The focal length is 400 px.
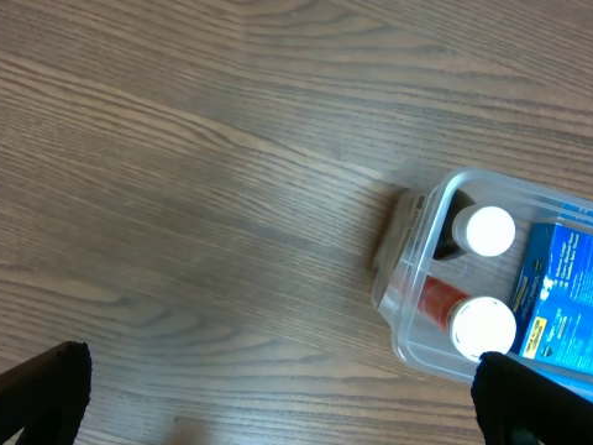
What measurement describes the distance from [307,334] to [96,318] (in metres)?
0.178

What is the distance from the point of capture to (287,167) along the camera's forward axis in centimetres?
33.6

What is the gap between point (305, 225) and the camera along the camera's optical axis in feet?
1.120

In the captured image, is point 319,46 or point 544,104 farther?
point 544,104

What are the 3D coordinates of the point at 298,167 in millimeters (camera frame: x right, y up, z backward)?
(1, 46, -337)

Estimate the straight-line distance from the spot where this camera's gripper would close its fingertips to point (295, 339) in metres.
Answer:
0.261

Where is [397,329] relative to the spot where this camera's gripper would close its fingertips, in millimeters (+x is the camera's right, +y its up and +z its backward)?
(67, -32, -156)

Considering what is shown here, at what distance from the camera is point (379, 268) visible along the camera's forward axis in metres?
0.345

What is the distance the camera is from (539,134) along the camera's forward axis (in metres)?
0.359

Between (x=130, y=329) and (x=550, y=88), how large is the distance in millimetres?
418

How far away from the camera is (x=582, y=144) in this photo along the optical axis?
0.365 m

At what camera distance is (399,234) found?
0.328 metres

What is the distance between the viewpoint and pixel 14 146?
1.018 feet

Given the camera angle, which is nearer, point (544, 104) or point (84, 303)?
point (84, 303)

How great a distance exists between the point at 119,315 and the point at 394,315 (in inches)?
8.83

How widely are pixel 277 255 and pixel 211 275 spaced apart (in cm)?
5.7

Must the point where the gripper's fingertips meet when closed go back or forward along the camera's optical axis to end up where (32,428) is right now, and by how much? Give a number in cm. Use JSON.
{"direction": "back", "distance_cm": 1.8}

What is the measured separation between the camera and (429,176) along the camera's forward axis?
1.151 ft

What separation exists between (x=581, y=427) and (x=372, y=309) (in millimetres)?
293

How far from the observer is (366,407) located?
0.359m

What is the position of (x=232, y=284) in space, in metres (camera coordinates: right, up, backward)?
(-0.054, -0.053, -0.338)

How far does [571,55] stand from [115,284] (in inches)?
17.30

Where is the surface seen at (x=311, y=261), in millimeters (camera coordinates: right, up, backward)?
(13, -33, -344)

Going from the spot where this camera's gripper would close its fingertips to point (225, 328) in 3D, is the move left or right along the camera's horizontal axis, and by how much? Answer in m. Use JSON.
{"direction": "left", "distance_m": 0.056}
